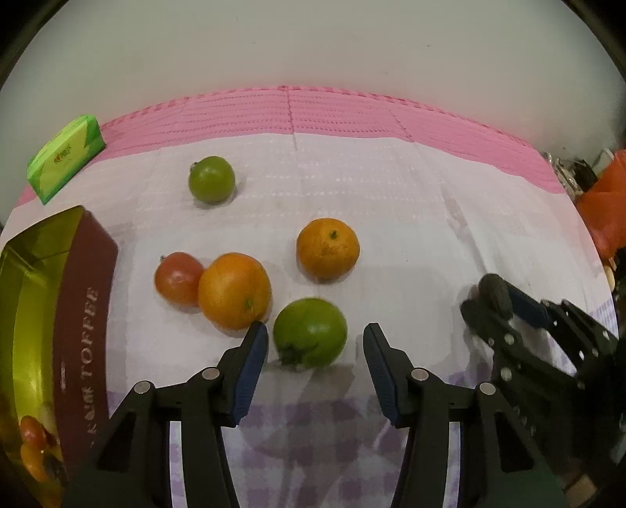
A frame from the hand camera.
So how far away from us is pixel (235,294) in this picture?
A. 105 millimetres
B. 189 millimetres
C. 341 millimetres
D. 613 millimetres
A. 105 millimetres
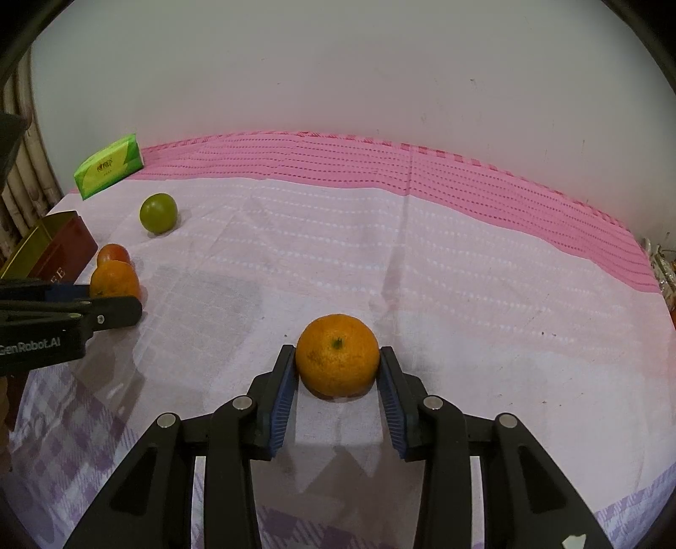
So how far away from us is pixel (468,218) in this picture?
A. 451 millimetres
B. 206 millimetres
B. 206 millimetres
